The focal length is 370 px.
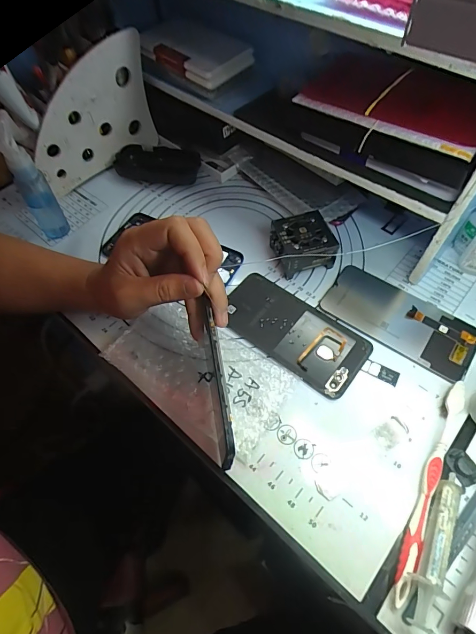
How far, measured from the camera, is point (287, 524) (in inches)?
11.22

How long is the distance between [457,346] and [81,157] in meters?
0.476

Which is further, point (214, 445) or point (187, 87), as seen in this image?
point (187, 87)

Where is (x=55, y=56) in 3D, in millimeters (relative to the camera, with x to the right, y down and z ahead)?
(-201, -288, 407)

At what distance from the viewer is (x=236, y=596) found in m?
0.812

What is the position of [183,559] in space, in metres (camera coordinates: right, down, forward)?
(-0.126, 0.565, 0.860)

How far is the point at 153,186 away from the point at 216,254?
24.2 centimetres

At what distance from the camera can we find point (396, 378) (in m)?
0.345

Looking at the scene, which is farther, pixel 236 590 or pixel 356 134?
pixel 236 590

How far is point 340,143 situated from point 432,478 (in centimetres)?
30.2

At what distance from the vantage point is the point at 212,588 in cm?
82.5

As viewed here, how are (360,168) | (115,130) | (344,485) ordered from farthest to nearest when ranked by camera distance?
1. (115,130)
2. (360,168)
3. (344,485)

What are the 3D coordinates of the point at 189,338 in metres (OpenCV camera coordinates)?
(-0.049, 0.021, 0.366)

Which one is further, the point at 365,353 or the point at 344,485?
the point at 365,353

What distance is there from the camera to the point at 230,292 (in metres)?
0.399

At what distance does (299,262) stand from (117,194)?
25.3 centimetres

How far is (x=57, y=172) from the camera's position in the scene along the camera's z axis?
0.446m

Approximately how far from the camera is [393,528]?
0.916ft

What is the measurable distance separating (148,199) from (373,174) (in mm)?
272

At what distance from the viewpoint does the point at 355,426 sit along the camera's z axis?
323 millimetres

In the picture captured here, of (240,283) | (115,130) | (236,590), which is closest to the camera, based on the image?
(240,283)

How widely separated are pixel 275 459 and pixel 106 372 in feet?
1.928

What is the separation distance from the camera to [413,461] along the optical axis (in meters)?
0.306
